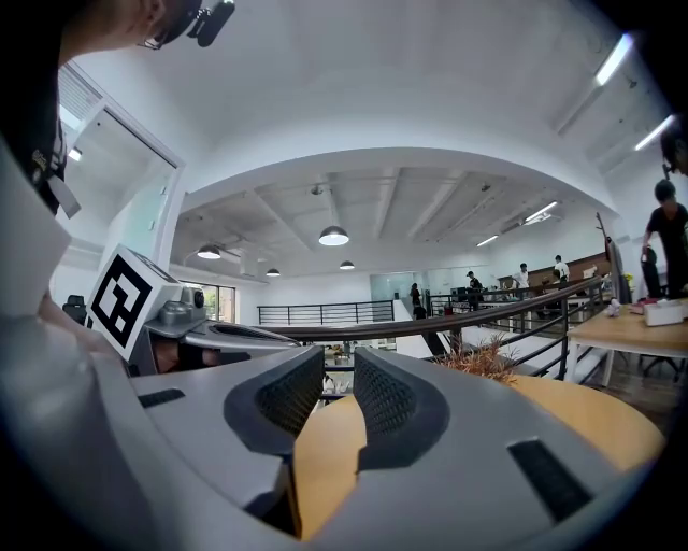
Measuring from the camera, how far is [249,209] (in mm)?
3665

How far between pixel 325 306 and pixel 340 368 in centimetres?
516.6

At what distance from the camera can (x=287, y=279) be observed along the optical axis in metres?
6.21

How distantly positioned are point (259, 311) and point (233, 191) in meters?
5.94

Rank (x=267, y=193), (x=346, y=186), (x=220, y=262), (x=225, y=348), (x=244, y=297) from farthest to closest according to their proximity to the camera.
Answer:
(x=244, y=297) → (x=220, y=262) → (x=346, y=186) → (x=267, y=193) → (x=225, y=348)

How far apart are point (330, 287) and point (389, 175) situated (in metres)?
4.15

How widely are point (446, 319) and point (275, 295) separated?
6.27 metres

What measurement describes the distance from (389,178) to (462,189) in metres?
2.18

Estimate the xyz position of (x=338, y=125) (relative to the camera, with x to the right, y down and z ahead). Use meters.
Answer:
(-0.038, -1.210, 1.083)

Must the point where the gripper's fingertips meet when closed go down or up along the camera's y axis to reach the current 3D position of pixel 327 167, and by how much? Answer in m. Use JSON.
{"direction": "up", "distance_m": 0.885}

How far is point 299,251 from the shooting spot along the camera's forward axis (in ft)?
20.55

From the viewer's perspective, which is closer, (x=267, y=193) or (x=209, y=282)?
(x=267, y=193)

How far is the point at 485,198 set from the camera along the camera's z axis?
3491 mm

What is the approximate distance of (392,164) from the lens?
3.770 ft

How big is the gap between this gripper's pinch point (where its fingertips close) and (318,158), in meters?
1.34

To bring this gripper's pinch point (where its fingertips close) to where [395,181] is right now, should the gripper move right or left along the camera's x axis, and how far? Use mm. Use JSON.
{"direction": "right", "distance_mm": 1165}

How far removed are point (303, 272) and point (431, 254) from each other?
497.8 centimetres

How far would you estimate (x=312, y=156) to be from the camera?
3.444 feet

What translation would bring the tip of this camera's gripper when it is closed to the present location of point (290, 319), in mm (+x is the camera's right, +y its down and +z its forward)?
(-1994, 1784, 5889)

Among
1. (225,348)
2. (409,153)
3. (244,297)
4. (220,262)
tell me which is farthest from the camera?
(244,297)

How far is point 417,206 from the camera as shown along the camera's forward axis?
436.3 cm

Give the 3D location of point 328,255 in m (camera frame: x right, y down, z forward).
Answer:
(-0.541, -0.605, 6.137)

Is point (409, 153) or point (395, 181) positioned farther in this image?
point (395, 181)

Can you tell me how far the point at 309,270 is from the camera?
6.08m

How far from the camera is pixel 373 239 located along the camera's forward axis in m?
6.10

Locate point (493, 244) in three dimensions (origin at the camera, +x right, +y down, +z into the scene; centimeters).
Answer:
(648.2, -114.2, 545.9)

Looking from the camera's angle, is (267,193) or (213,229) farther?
(213,229)
